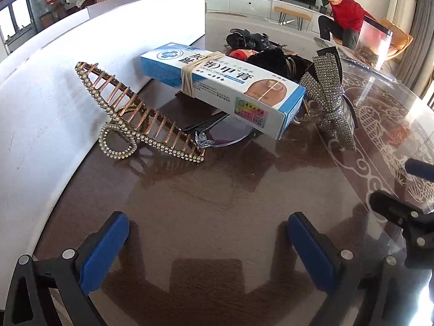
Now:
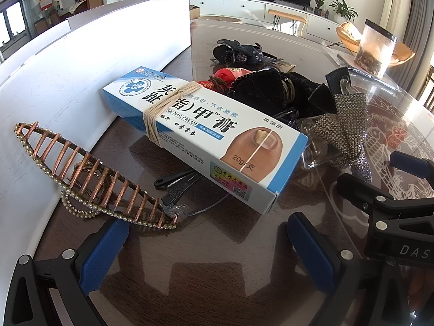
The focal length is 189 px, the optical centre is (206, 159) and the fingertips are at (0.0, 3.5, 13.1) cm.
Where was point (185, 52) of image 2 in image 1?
[200, 40]
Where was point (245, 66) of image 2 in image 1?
[254, 50]
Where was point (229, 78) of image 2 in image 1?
[242, 57]
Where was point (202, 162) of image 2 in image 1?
[229, 100]
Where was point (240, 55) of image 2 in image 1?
[250, 41]
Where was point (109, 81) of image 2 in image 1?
[144, 52]
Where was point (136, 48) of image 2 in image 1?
[163, 30]
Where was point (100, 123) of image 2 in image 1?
[133, 87]
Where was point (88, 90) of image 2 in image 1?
[125, 57]
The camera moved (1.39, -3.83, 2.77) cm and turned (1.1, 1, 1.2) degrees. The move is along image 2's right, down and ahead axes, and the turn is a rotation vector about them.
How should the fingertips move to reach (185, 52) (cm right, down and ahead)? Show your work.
In image 1: (200, 40)
Lens distortion: too large to triangulate
Depth ≈ 27.0 cm
Right of the camera ≈ -3.5 cm
Down from the camera ≈ -17.4 cm
Offset = (right, down, depth) − fingertips = (-3.5, -17.4, 27.0) − (0.0, 3.5, 13.1) = (-3.5, -20.9, 13.9) cm
Would closing now pinch that exact spot? no
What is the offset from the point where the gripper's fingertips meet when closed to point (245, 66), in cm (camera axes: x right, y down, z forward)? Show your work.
In image 1: (254, 50)
Lens distortion: too large to triangulate
Depth ≈ 22.4 cm
Right of the camera ≈ 5.1 cm
Down from the camera ≈ -12.4 cm
Offset = (right, down, depth) − fingertips = (5.1, -12.4, 22.4) − (0.0, 3.5, 13.1) = (5.1, -15.9, 9.3) cm
Would closing now pinch that exact spot? no
